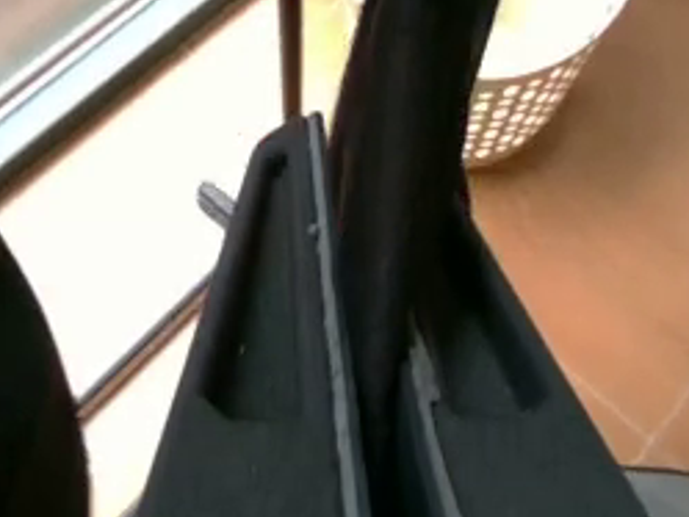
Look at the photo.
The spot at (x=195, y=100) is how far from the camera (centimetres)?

The camera is 152.6 centimetres from the spot at (x=195, y=100).

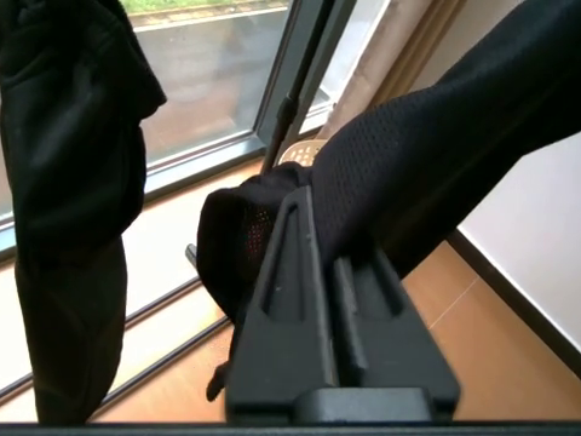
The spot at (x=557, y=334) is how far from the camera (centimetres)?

The camera is 154.7 centimetres from the spot at (x=557, y=334).

